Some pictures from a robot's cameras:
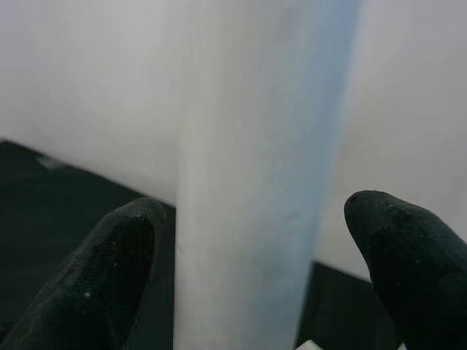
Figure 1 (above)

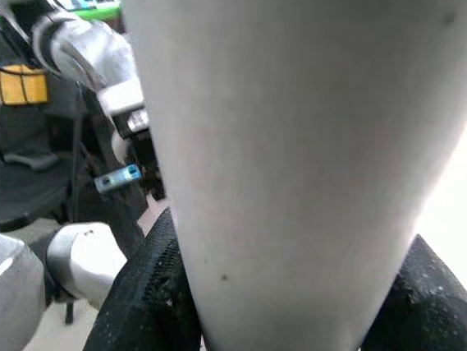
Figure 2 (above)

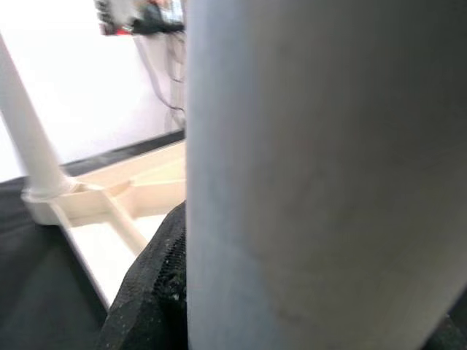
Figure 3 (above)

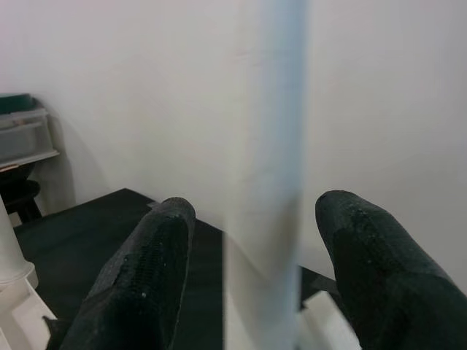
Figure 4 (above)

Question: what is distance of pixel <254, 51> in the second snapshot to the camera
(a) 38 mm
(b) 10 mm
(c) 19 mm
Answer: a

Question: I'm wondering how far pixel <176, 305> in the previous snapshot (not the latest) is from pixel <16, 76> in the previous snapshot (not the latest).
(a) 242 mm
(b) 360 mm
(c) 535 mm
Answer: b

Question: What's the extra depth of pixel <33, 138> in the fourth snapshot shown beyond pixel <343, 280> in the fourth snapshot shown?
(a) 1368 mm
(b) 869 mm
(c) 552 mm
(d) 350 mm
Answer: b

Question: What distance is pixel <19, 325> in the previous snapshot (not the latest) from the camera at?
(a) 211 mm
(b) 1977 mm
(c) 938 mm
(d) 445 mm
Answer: a

